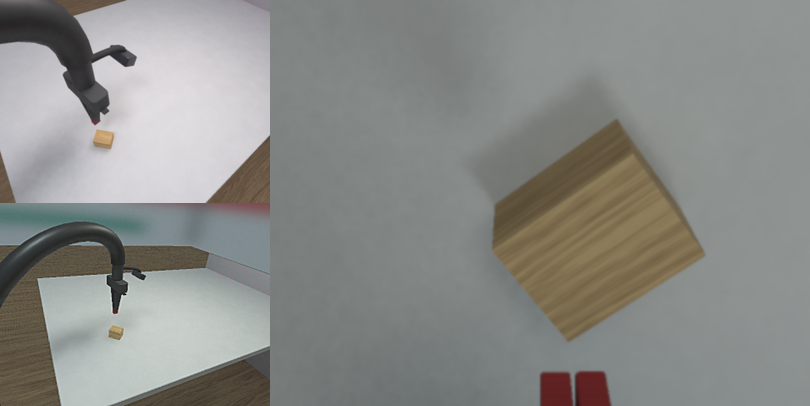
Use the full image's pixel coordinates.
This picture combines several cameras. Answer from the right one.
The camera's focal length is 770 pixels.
Question: Depth to the block @ (592, 233), please. Give it in m.
Answer: About 0.23 metres.

Question: For this image, determine the depth of the spot at (381, 112). Give it in m.
Answer: About 0.26 metres.

Question: Report the depth value at the spot at (720, 45). Give it in m.
Answer: About 0.25 metres.

Question: Distance of the spot at (720, 45) relative to the spot at (381, 112)? Give it in m.
Answer: About 0.11 metres.

Question: Camera-to-spot at (705, 196) range? Give it in m.
Answer: About 0.27 metres.

